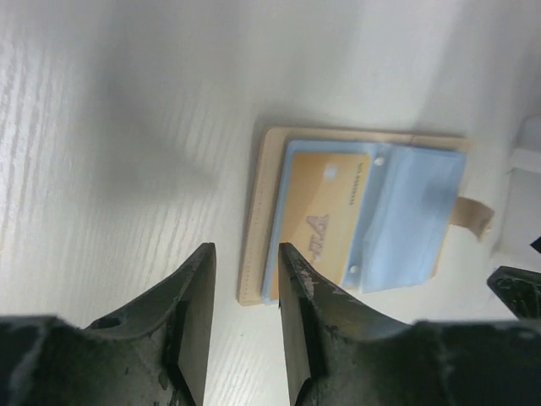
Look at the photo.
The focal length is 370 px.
[request] How far would I have to move to get from the spot at pixel 461,214 to the spot at pixel 263,107 in a straight line, in inches? Roughly is fine.
[reply] 6 inches
[request] What distance separates the spot at pixel 522,19 from the spot at pixel 305,48, in inches? Roughly is fine.
[reply] 6 inches
[request] For this photo, is the spot at pixel 461,214 or the spot at pixel 370,143 closer to the camera?
[reply] the spot at pixel 370,143
[request] the spot at pixel 305,48 further than 10 inches from cam
Answer yes or no.
[reply] no
[request] How far is it from the spot at pixel 370,143 over to the spot at pixel 120,235, in inches? Roughly is fine.
[reply] 6 inches
[request] Give the depth of the spot at pixel 120,235 relative to the camera. [inches] Roughly is fine.
[reply] 7 inches
